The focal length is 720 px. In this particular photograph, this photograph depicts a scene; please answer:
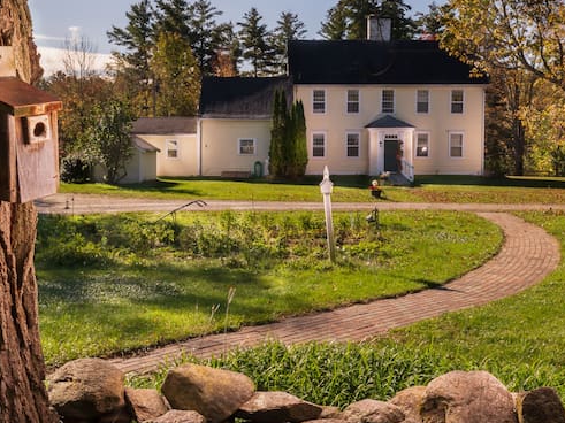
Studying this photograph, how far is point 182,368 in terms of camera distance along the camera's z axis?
167 inches

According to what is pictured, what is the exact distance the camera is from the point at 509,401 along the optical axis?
12.8ft

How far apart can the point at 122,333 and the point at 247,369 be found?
240cm

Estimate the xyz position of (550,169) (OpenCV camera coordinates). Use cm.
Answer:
(1676, -263, 4374)

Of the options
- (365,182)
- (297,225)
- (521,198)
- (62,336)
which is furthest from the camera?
(365,182)

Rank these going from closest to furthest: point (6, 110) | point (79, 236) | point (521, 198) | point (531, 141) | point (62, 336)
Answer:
point (6, 110)
point (62, 336)
point (79, 236)
point (521, 198)
point (531, 141)

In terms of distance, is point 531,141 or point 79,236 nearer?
point 79,236

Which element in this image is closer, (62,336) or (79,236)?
(62,336)

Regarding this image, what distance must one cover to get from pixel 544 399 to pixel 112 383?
2.39m

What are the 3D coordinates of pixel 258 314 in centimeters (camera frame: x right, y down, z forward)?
(-29, 124, 866)

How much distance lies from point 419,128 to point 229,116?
392 inches

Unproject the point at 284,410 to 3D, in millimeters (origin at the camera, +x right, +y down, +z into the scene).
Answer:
(14, 1105, 3965)

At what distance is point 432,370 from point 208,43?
163ft

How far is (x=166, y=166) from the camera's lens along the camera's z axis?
127 ft

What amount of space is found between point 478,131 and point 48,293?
3068cm

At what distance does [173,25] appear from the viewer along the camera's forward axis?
172ft

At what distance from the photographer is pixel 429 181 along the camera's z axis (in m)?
33.2

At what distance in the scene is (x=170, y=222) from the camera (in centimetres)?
1599

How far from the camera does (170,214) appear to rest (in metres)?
17.7

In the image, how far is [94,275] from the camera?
10.9m

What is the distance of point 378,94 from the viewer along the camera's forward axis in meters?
36.9

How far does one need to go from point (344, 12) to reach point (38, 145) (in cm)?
4266

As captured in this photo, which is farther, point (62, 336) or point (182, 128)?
point (182, 128)
